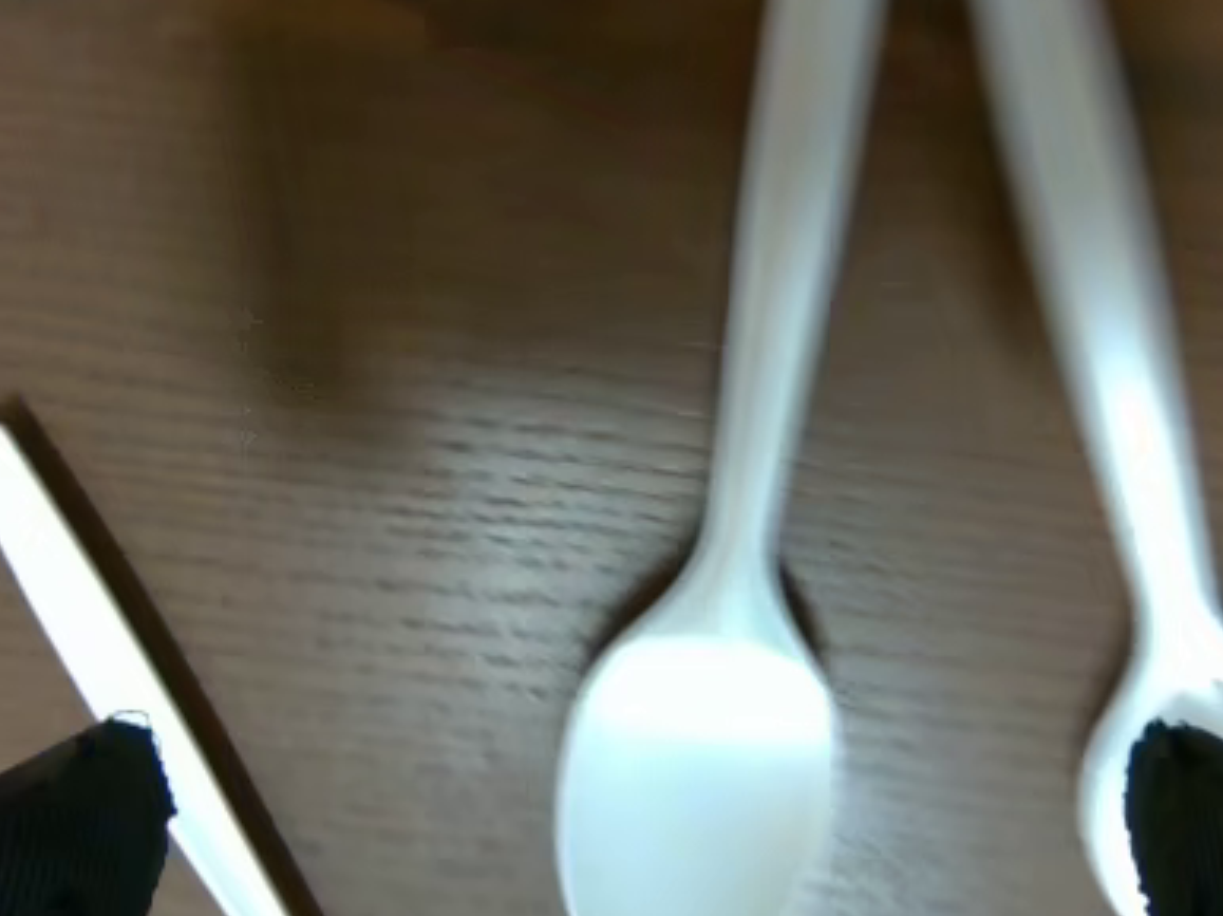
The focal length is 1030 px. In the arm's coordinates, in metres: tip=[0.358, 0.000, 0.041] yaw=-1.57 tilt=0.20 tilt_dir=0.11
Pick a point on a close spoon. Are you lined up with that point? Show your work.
Close spoon: pixel (701, 730)
Spot straight below the gripper: (638, 565)
Gap right in the image ~ 0.009 m
Gap up in the image ~ -0.019 m
Image right, in the arm's axes = (cos(yaw), sin(yaw)) = (cos(-1.57), sin(-1.57)) = (0.001, -1.000)
Image up, in the arm's axes = (-sin(yaw), cos(yaw)) = (1.000, 0.001)
Move = gap right * image right + gap up * image up = 0.009 * (0.001, -1.000) + (-0.019) * (1.000, 0.001) = (-0.019, -0.009) m
Target = tip + move = (0.358, 0.000) + (-0.019, -0.009) = (0.339, -0.009) m
Length of the move = sqrt((-0.019)**2 + (-0.009)**2) = 0.021 m
Lined up (within 0.02 m)? 0.021 >= 0.02, so no
